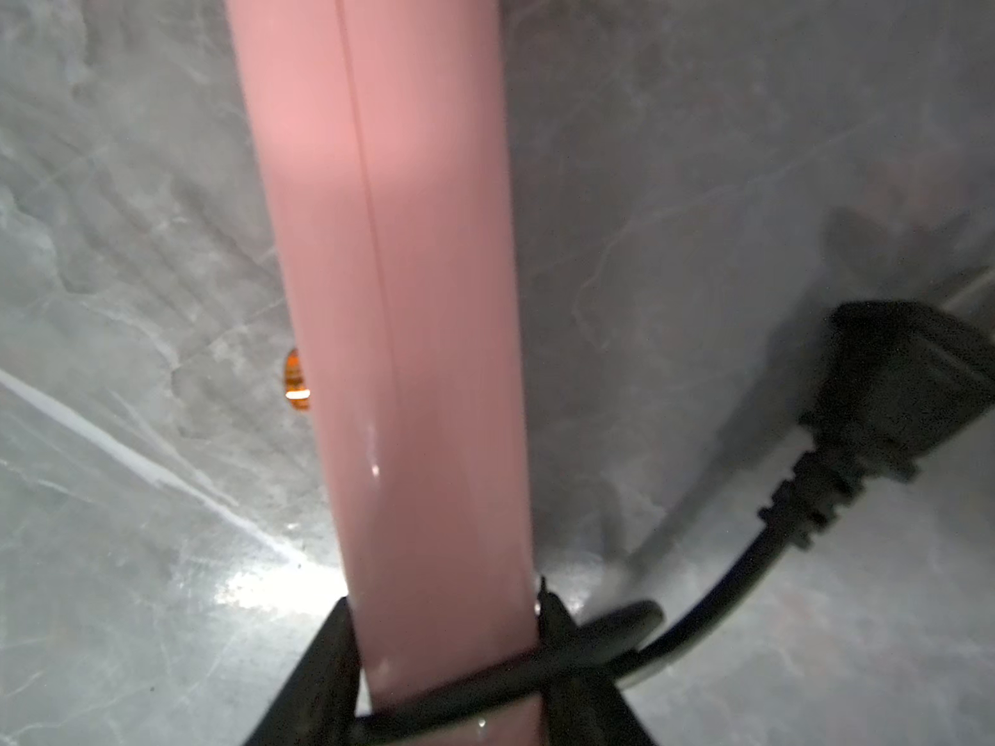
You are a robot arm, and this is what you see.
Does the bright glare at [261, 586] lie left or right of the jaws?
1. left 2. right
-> 1. left
